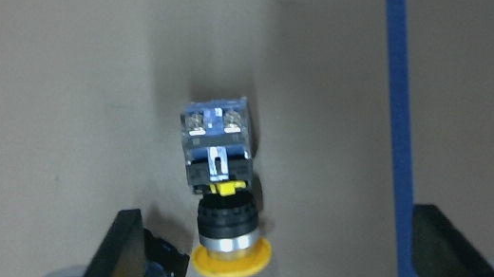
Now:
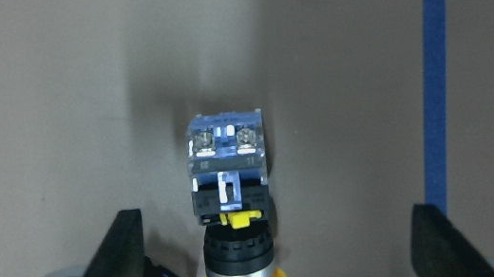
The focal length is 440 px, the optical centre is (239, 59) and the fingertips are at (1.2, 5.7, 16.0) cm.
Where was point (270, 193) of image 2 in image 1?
[254, 170]
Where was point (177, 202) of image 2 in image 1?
[174, 180]
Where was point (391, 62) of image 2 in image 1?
[360, 54]
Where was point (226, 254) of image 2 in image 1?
[216, 220]
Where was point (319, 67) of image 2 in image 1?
[298, 60]
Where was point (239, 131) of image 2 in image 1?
[226, 113]
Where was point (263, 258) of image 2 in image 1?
[248, 224]
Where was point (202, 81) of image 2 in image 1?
[196, 73]
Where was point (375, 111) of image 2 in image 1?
[348, 98]
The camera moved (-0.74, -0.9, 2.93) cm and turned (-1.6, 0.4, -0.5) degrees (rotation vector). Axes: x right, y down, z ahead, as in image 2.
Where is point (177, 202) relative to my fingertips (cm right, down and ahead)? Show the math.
Same point in image 1: (174, 180)
Lens distortion: small
With the camera's turn undone = (174, 180) rotated by (1.6, -0.4, 0.5) degrees = (170, 166)
Disparity in y = 166 - 202 = -36 px
Pixels from centre = 166 - 59 = 107 px
Depth = (focal length × move down - pixels from centre × move ahead) / disparity = (440 × (-0.9) - 107 × 2.93) / (-36) = (-396 - 313.51) / (-36) = -709.51 / (-36) = 19.7 cm
Right of the camera = (x - centre x) × depth / focal length = (177 - 239) × 19.7 / 440 = -2.8 cm
Down from the camera = (y - centre y) × depth / focal length = (202 - 59) × 19.7 / 440 = 6.4 cm
Offset = (right, down, depth) - fingertips = (-2.8, 6.4, 19.7) - (1.2, 5.7, 16.0) = (-4.0, 0.7, 3.7) cm
Would closing now pinch that exact spot? no
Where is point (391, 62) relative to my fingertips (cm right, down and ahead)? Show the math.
Same point in image 1: (360, 54)
Lens distortion: small
With the camera's turn undone = (360, 54) rotated by (1.6, -0.4, 0.5) degrees = (357, 43)
Disparity in x = 357 - 391 = -34 px
Pixels from centre = 357 - 239 = 118 px
Depth = (focal length × move right - pixels from centre × move ahead) / disparity = (440 × (-0.74) - 118 × 2.93) / (-34) = (-325.6 - 345.74) / (-34) = -671.34 / (-34) = 19.7 cm
Right of the camera = (x - centre x) × depth / focal length = (391 - 239) × 19.7 / 440 = 6.8 cm
Down from the camera = (y - centre y) × depth / focal length = (62 - 59) × 19.7 / 440 = 0.1 cm
Offset = (right, down, depth) - fingertips = (6.8, 0.1, 19.7) - (1.2, 5.7, 16.0) = (5.6, -5.6, 3.7) cm
Would closing now pinch that exact spot? no
